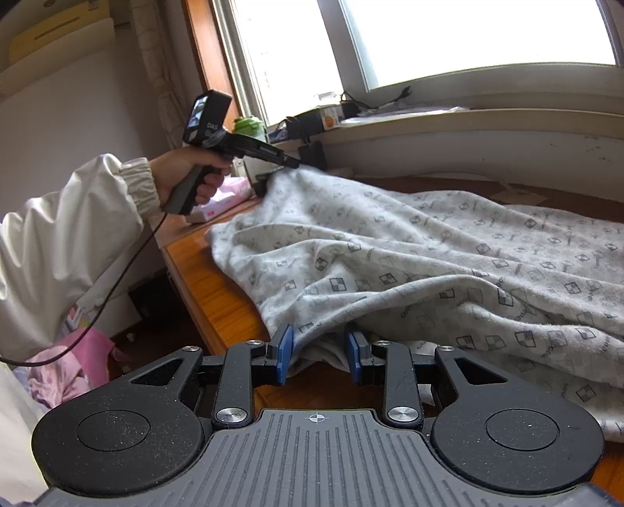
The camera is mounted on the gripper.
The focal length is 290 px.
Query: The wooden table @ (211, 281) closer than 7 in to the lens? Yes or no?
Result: No.
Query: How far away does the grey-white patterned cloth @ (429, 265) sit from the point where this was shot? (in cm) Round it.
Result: 15 cm.
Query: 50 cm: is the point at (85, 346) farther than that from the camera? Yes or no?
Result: Yes.
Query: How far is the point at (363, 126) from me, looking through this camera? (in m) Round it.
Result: 0.47 m.
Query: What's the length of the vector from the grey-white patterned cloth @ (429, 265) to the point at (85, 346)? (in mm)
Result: 1253 mm.
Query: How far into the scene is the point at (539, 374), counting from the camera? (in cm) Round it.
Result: 9 cm.
